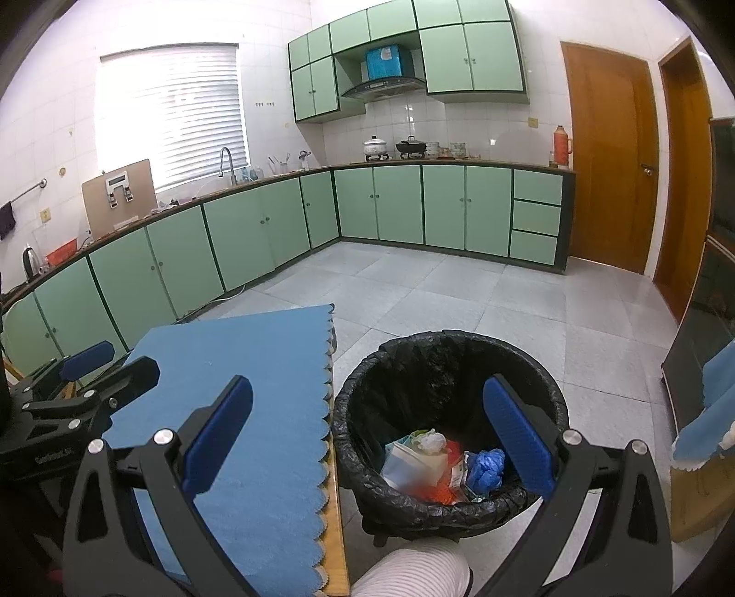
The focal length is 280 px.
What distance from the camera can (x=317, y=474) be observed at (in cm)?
29.9

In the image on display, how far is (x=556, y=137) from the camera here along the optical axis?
1.476 m

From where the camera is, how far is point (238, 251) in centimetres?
189.7

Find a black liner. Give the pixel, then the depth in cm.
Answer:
(441, 349), 48.7 cm

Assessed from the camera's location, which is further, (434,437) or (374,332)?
(374,332)

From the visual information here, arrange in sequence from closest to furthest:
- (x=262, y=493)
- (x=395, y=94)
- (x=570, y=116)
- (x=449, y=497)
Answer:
(x=262, y=493)
(x=449, y=497)
(x=570, y=116)
(x=395, y=94)

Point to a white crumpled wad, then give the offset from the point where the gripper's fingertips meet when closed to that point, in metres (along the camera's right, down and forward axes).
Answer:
(433, 442), offset (0.125, 0.244, 0.365)

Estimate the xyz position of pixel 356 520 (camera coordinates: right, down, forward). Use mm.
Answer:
(-35, 584, 579)

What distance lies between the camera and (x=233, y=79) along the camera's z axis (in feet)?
5.864

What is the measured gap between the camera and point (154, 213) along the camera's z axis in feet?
4.490

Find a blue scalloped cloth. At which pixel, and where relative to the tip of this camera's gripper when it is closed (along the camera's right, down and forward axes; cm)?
(279, 413), offset (-13.8, 13.7, 26.3)

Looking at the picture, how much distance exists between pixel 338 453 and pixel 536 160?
2541mm

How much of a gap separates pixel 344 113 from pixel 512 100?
1.638 metres

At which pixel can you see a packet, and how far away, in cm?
(407, 464), 41.8 cm

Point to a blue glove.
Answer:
(486, 469)

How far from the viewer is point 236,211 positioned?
1796mm

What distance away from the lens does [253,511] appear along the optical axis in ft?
0.820

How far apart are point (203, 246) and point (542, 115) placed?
111.21 inches

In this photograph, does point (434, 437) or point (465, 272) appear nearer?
point (434, 437)

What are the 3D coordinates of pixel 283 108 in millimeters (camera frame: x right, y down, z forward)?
(-904, -2022, 2363)

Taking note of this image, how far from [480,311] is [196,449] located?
1558 mm

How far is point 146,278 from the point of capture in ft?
4.417
